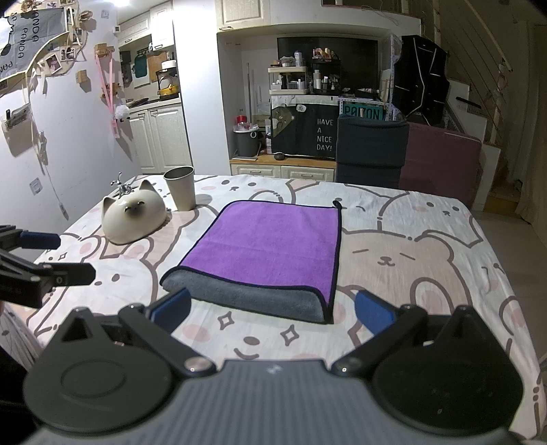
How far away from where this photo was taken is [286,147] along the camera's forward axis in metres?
2.26

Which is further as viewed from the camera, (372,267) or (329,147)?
(329,147)

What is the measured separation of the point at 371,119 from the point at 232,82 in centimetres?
156.9

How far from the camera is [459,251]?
18.22 inches

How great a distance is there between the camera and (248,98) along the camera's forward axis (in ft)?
7.81

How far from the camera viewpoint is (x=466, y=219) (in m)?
0.56

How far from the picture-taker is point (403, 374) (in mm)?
48

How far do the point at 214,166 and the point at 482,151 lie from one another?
8.474 feet

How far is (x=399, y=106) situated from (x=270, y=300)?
6.383 ft

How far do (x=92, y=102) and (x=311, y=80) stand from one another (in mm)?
1752

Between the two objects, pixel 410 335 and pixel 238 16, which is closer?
pixel 410 335

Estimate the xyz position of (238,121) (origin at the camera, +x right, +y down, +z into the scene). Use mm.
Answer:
(-343, -1093, 2310)

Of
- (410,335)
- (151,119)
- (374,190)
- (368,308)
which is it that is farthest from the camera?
(151,119)

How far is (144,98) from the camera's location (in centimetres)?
244.8

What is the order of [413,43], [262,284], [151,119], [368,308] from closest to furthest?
[368,308] < [262,284] < [413,43] < [151,119]

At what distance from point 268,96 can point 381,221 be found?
2.29 metres

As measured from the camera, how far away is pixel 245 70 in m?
2.21

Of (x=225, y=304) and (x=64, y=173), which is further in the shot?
(x=64, y=173)

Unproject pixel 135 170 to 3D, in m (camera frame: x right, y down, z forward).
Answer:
(-0.798, -0.359, 1.289)

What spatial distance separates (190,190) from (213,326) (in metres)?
0.38

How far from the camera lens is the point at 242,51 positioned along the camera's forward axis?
2.09 metres

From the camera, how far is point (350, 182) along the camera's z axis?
4.355ft

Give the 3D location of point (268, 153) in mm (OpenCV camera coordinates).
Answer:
(-52, -775, 2413)
